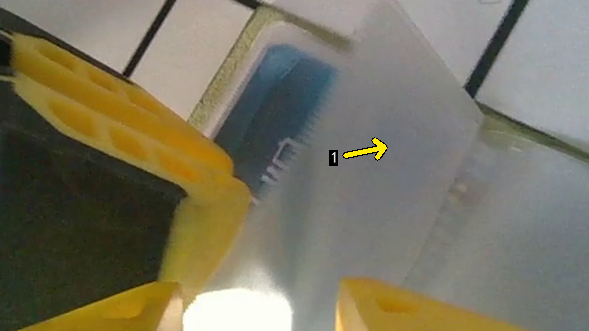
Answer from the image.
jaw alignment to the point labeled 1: 34 mm right / 1 mm up.
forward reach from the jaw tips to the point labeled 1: 54 mm.
